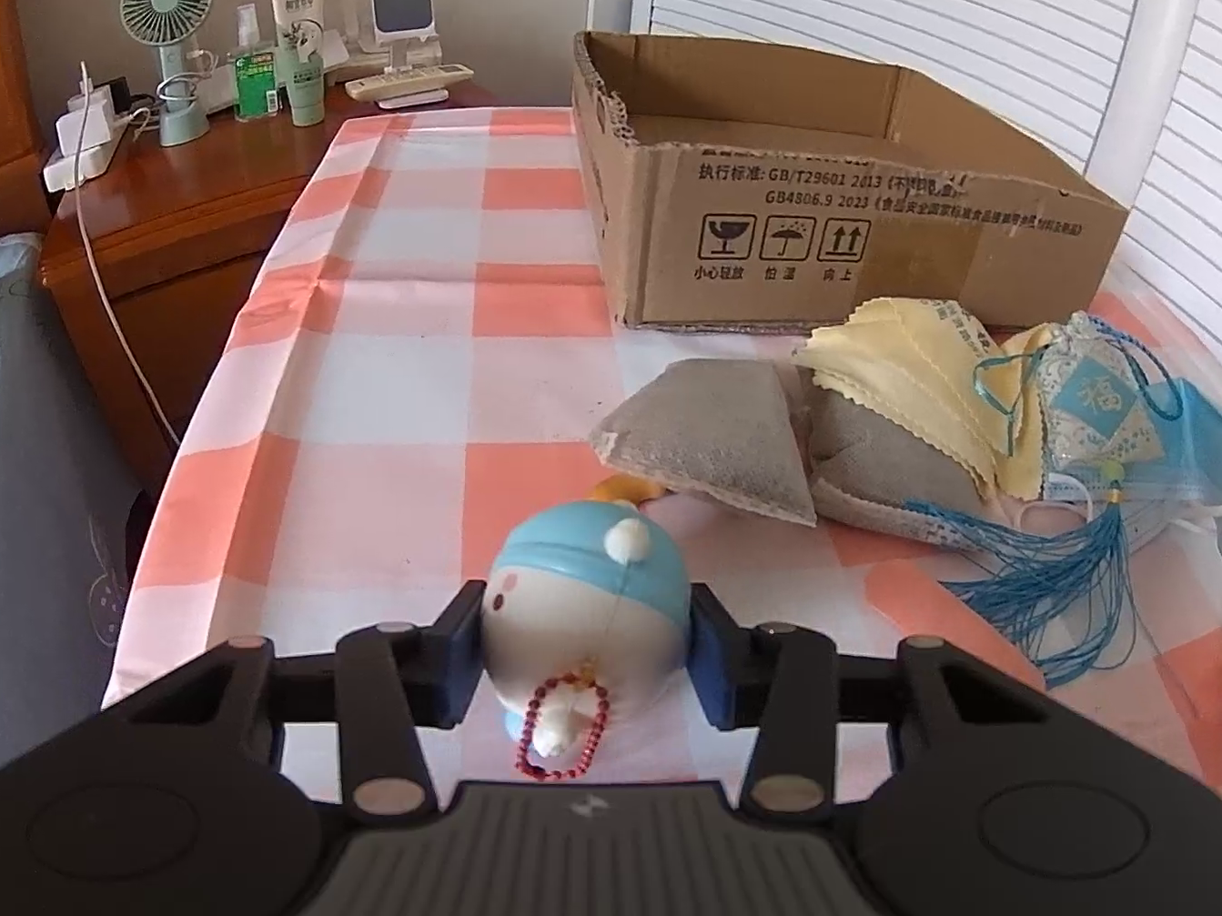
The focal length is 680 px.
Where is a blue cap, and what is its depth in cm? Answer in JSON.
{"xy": [562, 541], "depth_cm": 12.2}
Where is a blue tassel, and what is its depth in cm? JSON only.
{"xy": [1043, 574], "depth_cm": 17.3}
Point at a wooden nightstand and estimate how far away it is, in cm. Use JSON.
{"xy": [184, 226], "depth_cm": 45.1}
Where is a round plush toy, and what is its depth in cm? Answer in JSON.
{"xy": [583, 615], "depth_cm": 11.3}
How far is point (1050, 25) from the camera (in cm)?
40.8
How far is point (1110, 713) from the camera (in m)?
0.145
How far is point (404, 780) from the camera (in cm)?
6.1
